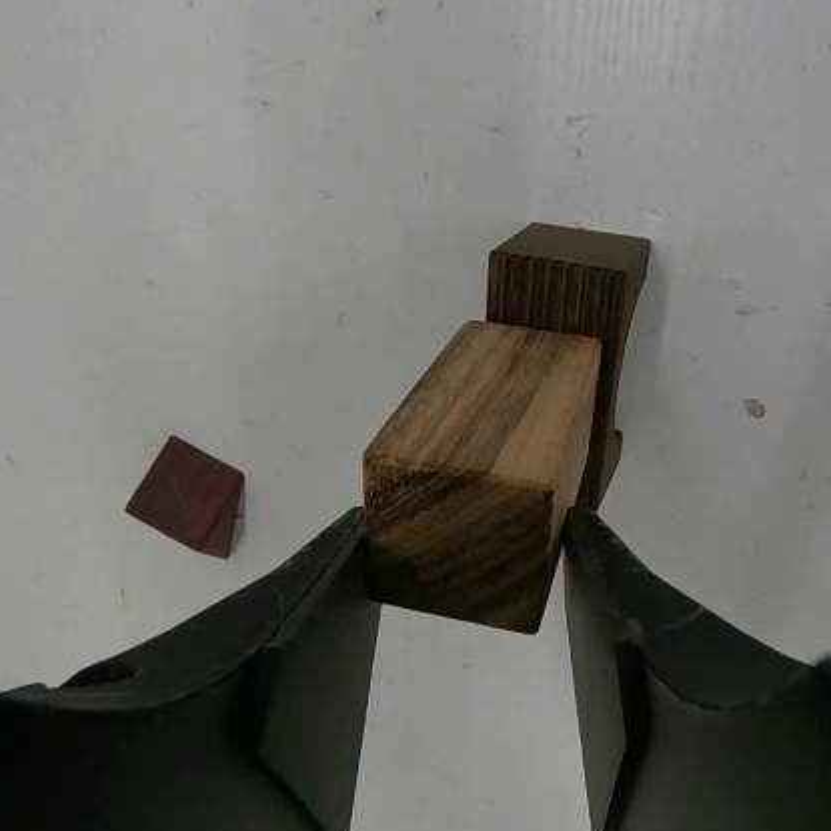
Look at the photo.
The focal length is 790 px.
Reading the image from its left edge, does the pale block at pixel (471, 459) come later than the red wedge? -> yes
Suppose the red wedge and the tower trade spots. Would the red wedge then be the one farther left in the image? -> no
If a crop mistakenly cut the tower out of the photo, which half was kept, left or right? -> left
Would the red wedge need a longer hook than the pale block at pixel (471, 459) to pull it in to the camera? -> yes
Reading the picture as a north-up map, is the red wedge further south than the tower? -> yes
